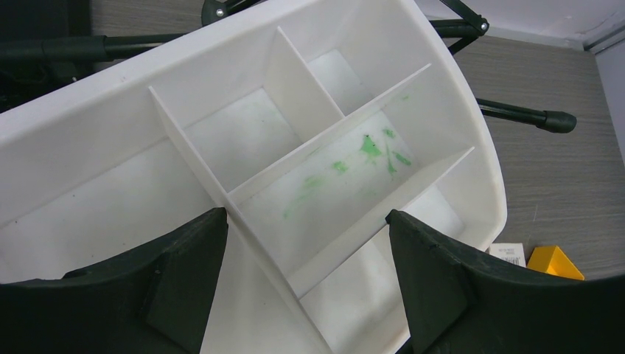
- Please estimate how far the barcode tag lies ahead of the gripper tips along its pointing axis. Round it.
- 11 cm.
- How far laterally do the gripper fingers have to travel to be aligned with the barcode tag? Round it.
- 25 cm to the right.
